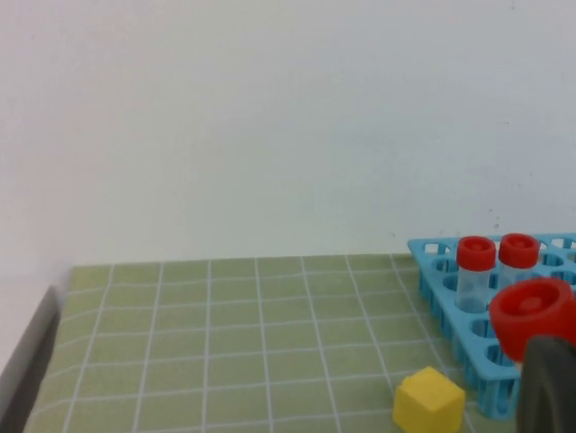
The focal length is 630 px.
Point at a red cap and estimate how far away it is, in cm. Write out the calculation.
Location: (476, 252)
Edge pixels: (457, 253), (494, 253)
Apparent size = 494 − 457 = 37 px
Actual size ≈ 2.9 cm
Depth = focal length × actual size ÷ apparent size = 630 × 2.9 ÷ 37 = 49.4 cm
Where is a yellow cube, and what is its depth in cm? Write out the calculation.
Location: (429, 404)
Edge pixels: (402, 383), (457, 431)
Apparent size = √((457 − 402)² + (431 − 383)²) = 73 px
Actual size ≈ 5.4 cm
Depth = focal length × actual size ÷ apparent size = 630 × 5.4 ÷ 73 = 46.6 cm
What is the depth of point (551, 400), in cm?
9.1
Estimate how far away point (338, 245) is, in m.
0.70
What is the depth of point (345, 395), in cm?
50.0
